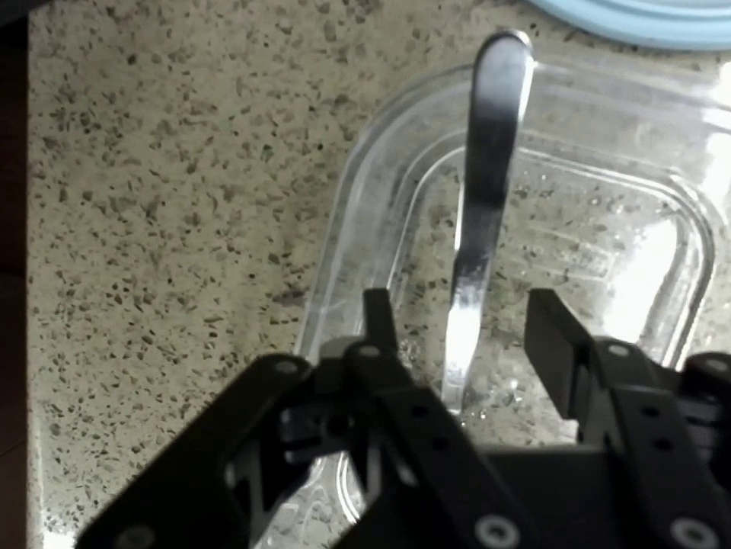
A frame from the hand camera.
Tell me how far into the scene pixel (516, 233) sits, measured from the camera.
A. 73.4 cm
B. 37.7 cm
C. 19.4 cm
C
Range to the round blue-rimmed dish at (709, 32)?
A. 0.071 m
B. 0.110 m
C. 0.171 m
C
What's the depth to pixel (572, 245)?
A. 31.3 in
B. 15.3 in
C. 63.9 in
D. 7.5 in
D
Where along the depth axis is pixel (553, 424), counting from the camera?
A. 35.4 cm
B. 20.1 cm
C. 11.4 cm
B
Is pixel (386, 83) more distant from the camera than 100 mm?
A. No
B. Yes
B
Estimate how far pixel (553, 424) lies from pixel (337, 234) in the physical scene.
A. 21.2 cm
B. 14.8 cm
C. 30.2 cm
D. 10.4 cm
D
